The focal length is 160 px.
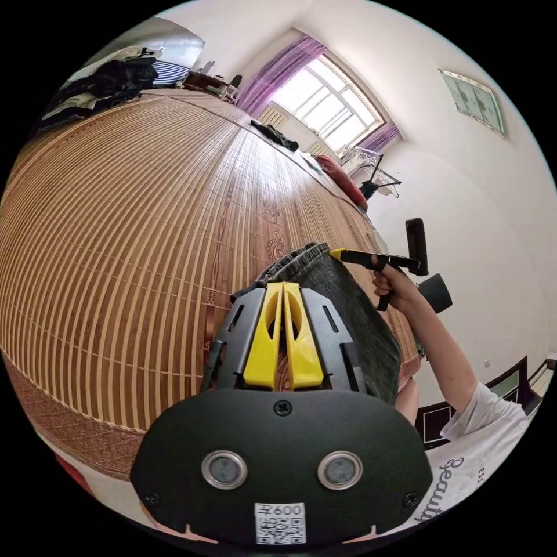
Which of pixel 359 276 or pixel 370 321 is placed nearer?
pixel 370 321

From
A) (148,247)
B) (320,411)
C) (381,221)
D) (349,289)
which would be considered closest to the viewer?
(320,411)

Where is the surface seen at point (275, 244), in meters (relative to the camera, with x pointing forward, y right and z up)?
(0.423, -0.013, 0.103)

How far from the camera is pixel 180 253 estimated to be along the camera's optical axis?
0.242 metres

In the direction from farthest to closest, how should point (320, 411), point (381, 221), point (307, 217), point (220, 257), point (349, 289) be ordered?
point (381, 221) > point (307, 217) > point (349, 289) > point (220, 257) > point (320, 411)

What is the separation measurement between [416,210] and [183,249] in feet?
16.737

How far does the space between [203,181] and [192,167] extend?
0.213 ft

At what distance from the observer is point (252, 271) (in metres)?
0.330

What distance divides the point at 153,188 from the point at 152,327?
11.20 inches

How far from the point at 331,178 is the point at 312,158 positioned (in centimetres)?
48.2

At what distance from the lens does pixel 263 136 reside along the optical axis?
3.306 ft

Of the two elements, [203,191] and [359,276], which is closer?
[203,191]

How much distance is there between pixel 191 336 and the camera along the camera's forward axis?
0.654 feet

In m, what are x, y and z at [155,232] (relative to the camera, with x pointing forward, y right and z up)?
(0.224, -0.214, 0.087)

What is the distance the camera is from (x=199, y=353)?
19.6 centimetres

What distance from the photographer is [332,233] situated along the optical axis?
77.4 centimetres

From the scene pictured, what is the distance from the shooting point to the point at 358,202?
199.0 centimetres

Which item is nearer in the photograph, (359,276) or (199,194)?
(199,194)

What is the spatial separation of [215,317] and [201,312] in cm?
2.3

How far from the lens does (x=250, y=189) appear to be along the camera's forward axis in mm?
482

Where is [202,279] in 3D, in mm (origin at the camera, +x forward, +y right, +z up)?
(250, -128, 6)

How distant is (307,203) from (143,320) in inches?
31.33

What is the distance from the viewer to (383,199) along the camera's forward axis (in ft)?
13.035
